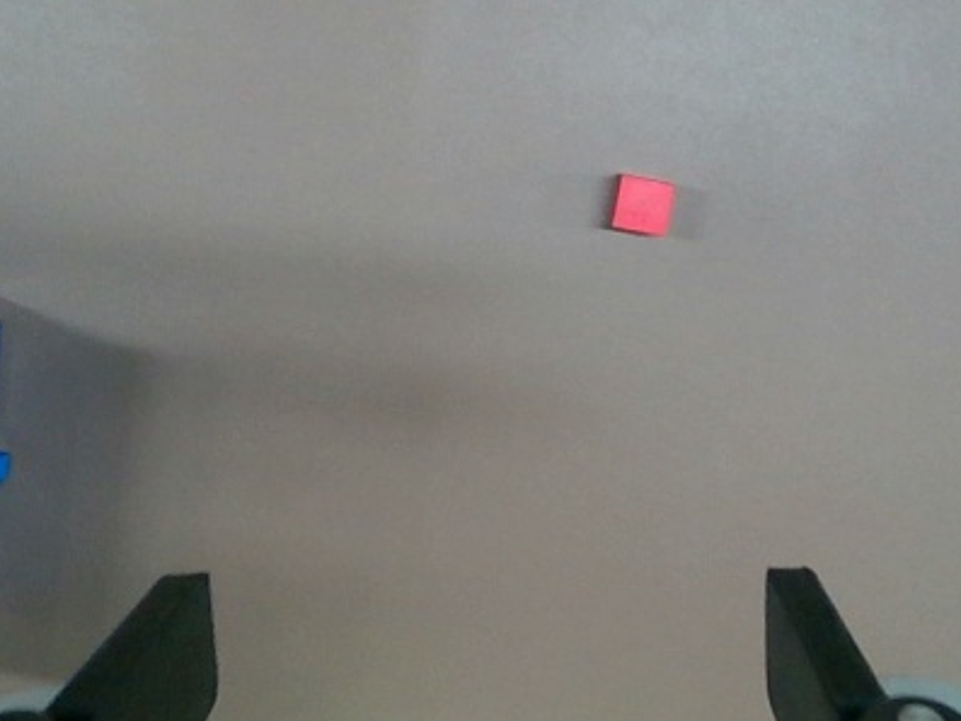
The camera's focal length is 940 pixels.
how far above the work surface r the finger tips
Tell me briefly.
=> The tool tip's height over the work surface is 49 cm.
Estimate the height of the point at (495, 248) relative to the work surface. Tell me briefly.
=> Measured up from the work surface, the point at (495, 248) is at 0 cm.
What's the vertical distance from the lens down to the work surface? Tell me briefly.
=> The lens's height over the work surface is 65 cm.
